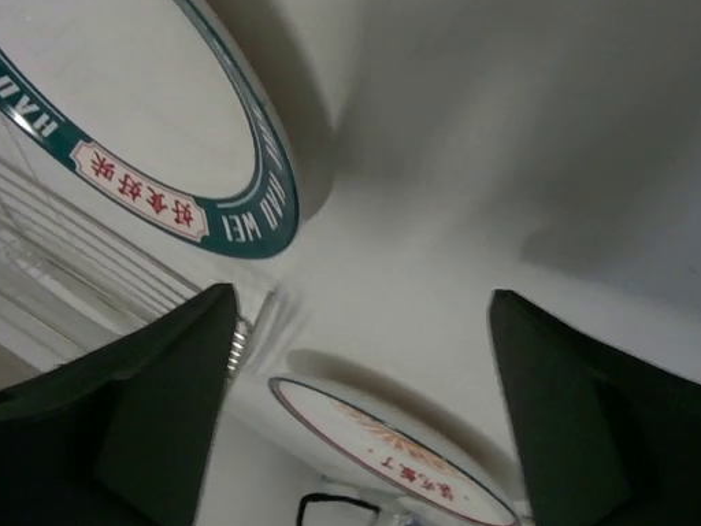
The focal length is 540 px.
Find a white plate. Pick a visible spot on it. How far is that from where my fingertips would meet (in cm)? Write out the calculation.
Where the fingertips would meet: at (359, 298), depth ≈ 14.9 cm
White plate: at (416, 463), depth ≈ 41.5 cm
Ahead = object depth − fingertip depth = 41.5 − 14.9 = 26.6 cm
Right of the fingertips ≈ 3.9 cm
Down from the fingertips ≈ 16.7 cm
Distance = √(ahead² + right² + down²) = √(26.6² + 3.9² + 16.7²) = 31.6 cm
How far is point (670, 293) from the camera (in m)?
0.140
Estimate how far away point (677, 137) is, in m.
0.105
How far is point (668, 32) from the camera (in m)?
0.091
